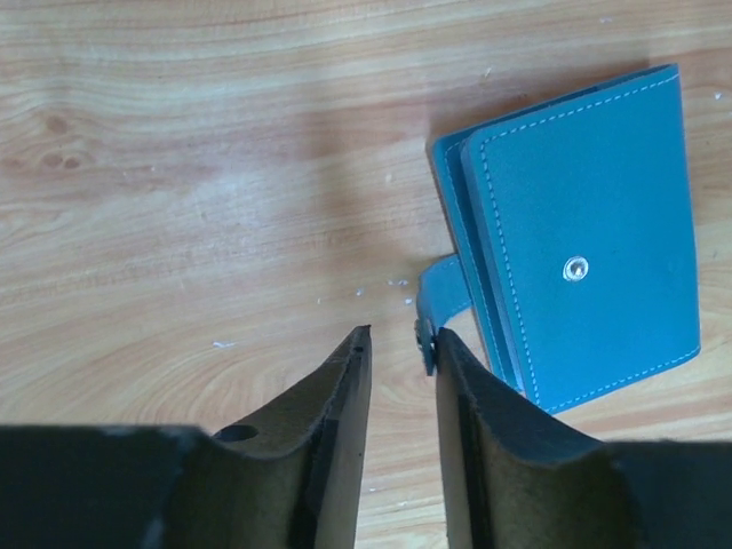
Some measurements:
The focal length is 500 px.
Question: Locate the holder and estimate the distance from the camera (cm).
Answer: (582, 252), 15.4 centimeters

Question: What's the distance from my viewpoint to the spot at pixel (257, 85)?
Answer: 15.2 centimeters.

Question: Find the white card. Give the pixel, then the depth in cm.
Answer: No white card visible.

